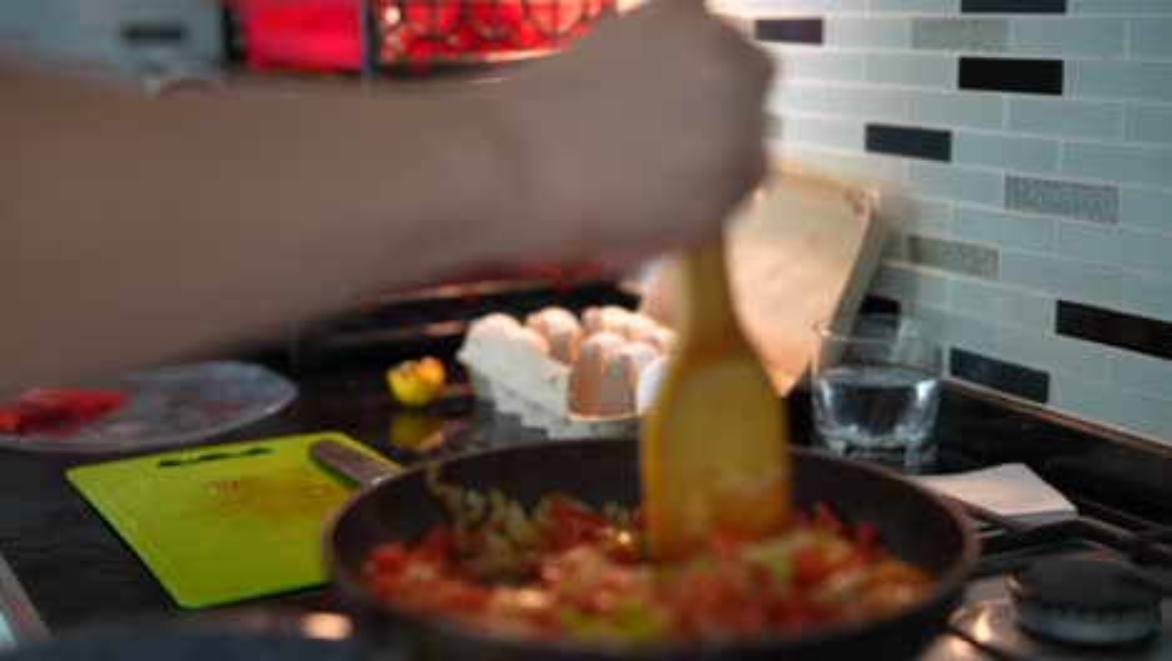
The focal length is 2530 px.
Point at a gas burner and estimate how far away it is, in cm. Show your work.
Pixel: (1085, 602)
Edges: (1010, 592), (1158, 612)
Span in pixels = √((1158 − 1010)² + (612 − 592)²) = 149 px
True span ≈ 7.1 cm
Depth = focal length × true span / span in pixels = 2530 × 7.1 / 149 = 120.6 cm
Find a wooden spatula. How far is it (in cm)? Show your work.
Pixel: (712, 424)
Edges: (709, 534), (712, 241)
Span in pixels = √((712 − 709)² + (534 − 241)²) = 293 px
True span ≈ 12.5 cm
Depth = focal length × true span / span in pixels = 2530 × 12.5 / 293 = 107.9 cm
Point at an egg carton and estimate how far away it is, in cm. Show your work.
Pixel: (569, 369)
Edges: (457, 356), (659, 374)
Span in pixels = √((659 − 457)² + (374 − 356)²) = 203 px
True span ≈ 12.9 cm
Depth = focal length × true span / span in pixels = 2530 × 12.9 / 203 = 160.8 cm
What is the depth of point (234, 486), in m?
1.503
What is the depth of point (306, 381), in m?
1.792
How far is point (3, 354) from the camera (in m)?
0.994
